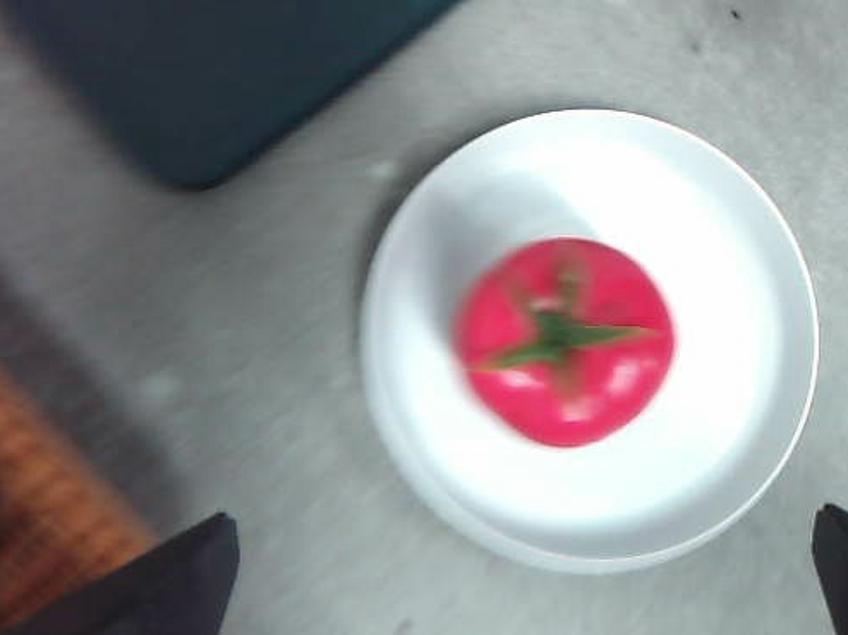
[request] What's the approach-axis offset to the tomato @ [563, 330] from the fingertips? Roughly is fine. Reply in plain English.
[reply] Along the tool axis, the tomato @ [563, 330] sits beyond the tool tip by 16 centimeters.
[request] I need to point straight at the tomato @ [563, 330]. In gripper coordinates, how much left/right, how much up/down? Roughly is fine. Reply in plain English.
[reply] To line the gripper up with the tomato @ [563, 330] in its own frame, it should move 1 centimeter to the right and 2 centimeters down.
